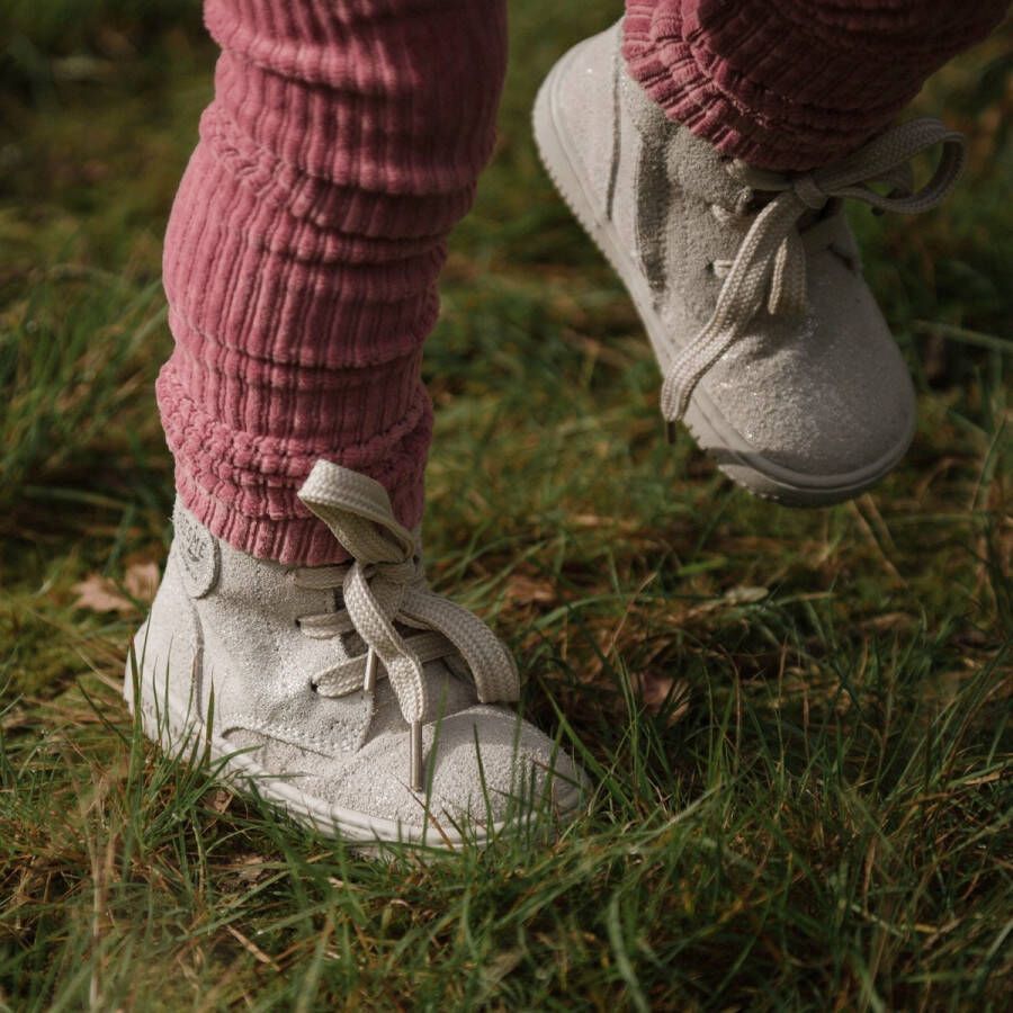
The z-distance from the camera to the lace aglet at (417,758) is 541 mm.
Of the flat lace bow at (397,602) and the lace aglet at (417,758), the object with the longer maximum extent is the flat lace bow.
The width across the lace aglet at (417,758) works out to 3 mm.
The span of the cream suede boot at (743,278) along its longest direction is 163 mm.
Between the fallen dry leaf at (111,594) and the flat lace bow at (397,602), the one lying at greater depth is the fallen dry leaf.
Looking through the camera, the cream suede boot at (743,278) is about 613 mm away.
